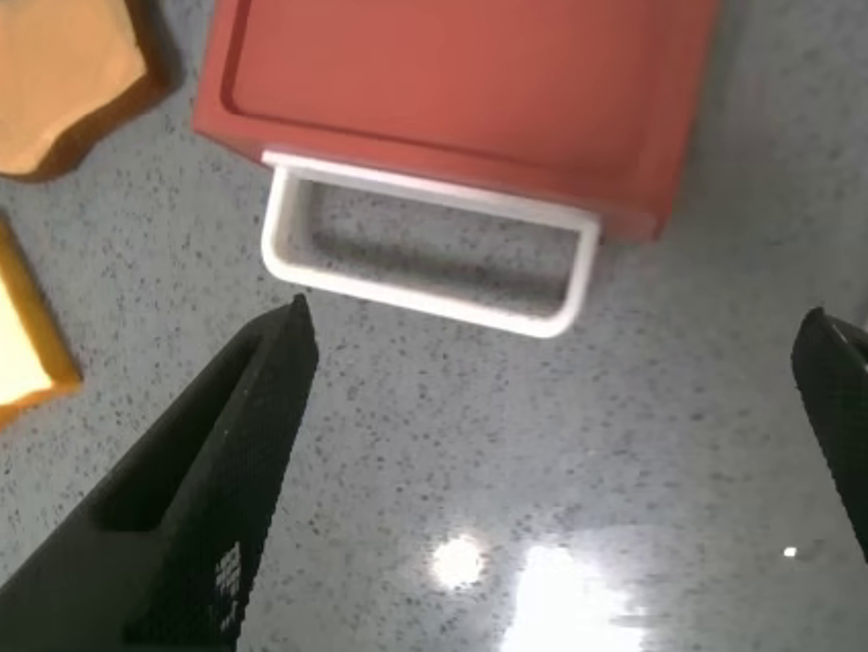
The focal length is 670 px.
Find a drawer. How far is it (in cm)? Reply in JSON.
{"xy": [468, 76], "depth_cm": 25.1}
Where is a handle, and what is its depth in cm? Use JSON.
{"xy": [431, 301], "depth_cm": 28.5}
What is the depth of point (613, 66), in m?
0.243
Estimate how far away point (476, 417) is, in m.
0.328
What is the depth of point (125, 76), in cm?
32.9
